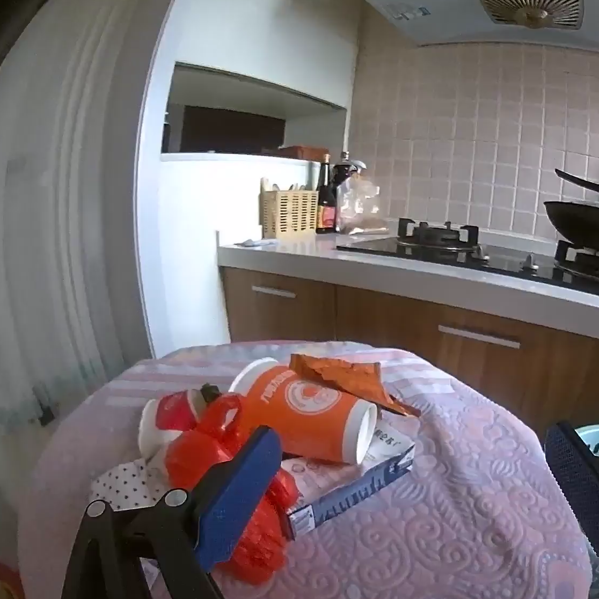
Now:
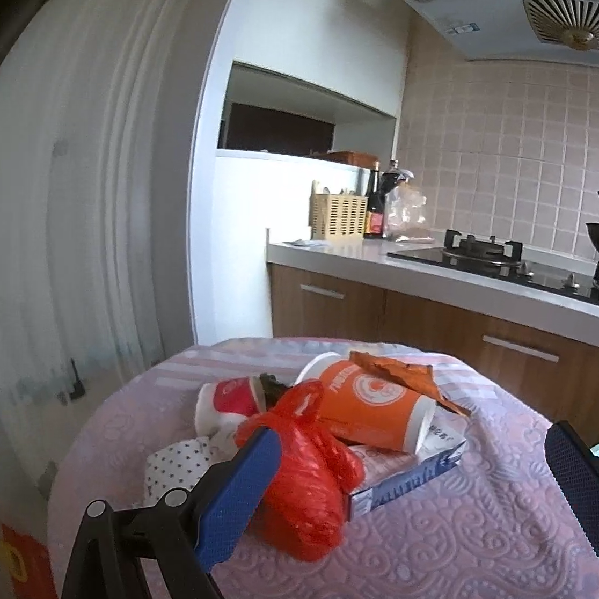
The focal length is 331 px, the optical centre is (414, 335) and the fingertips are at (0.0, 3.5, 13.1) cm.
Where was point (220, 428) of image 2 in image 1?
[162, 446]
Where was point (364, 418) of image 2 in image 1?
[298, 428]
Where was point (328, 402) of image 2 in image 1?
[254, 415]
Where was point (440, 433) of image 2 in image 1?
[387, 438]
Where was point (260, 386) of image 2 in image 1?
[201, 399]
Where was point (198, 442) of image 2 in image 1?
[135, 464]
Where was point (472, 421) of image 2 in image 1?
[425, 420]
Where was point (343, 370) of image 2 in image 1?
[275, 377]
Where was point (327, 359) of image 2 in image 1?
[261, 367]
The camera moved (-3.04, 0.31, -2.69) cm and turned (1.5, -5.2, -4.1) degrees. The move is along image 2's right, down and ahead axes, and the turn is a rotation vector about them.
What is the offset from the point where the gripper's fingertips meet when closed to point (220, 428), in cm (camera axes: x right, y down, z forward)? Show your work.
Same point in image 1: (162, 446)
Lens distortion: too large to triangulate
Estimated depth ≈ 27.3 cm
Right of the camera ≈ -18.8 cm
Down from the camera ≈ 9.0 cm
From the fingertips = (right, down, depth) - fingertips = (-18.8, 9.0, 27.3) - (0.0, 3.5, 13.1) = (-18.8, 5.5, 14.2) cm
Is that point where the fingertips would close? no
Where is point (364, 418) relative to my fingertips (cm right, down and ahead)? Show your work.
Same point in image 1: (298, 428)
Lens distortion: too large to triangulate
Estimated depth ≈ 26.4 cm
Right of the camera ≈ -4.1 cm
Down from the camera ≈ 6.8 cm
From the fingertips = (right, down, depth) - fingertips = (-4.1, 6.8, 26.4) - (0.0, 3.5, 13.1) = (-4.1, 3.3, 13.3) cm
Is that point where the fingertips would close? no
